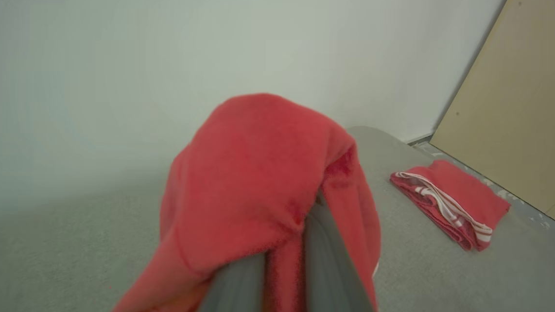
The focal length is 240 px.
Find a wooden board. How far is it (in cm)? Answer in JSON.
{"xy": [516, 125], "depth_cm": 95.3}
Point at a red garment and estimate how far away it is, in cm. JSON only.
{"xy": [456, 200], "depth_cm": 37.3}
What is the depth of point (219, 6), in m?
0.420
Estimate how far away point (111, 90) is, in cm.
39.4
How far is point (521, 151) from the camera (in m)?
0.959
